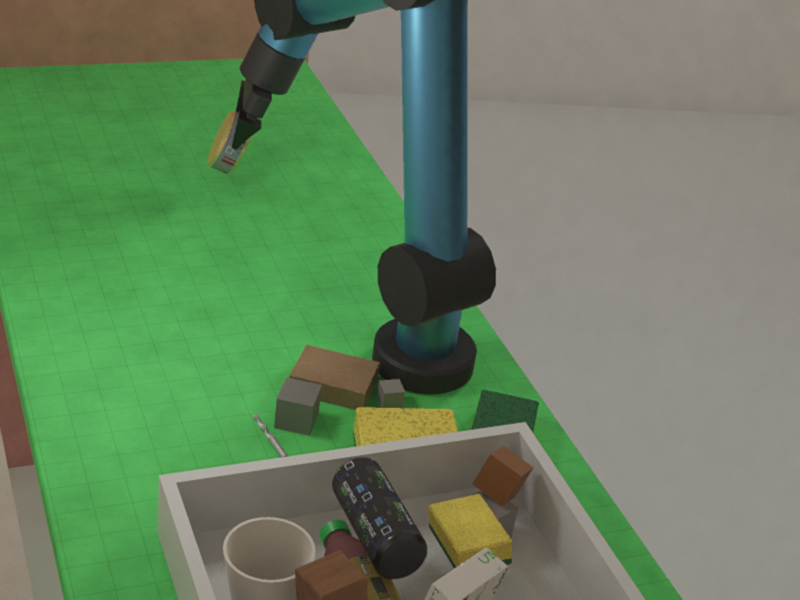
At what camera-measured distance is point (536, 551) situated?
1.42 meters

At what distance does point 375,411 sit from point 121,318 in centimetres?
36.7

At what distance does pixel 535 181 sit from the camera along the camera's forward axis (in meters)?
3.96

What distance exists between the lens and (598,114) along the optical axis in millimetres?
4405

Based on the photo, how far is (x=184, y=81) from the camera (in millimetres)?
2264

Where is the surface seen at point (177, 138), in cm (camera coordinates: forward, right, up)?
(209.3, -34.1, 24.8)

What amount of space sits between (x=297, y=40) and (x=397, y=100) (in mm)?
2524

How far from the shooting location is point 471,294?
1581 millimetres

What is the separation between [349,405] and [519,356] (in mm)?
1666

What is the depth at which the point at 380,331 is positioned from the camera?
1.66m

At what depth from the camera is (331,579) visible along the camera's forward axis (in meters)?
1.21

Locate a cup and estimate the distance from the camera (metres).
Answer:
[266, 558], 1.313 metres

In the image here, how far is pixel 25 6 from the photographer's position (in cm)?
218.4

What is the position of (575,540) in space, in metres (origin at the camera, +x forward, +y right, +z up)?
(1.365, 0.176, -0.241)

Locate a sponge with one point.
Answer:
(468,530)

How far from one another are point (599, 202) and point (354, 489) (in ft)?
8.85

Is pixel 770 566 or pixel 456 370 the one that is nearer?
pixel 456 370

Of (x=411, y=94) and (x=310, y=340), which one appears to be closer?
(x=411, y=94)

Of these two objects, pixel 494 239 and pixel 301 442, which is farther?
pixel 494 239
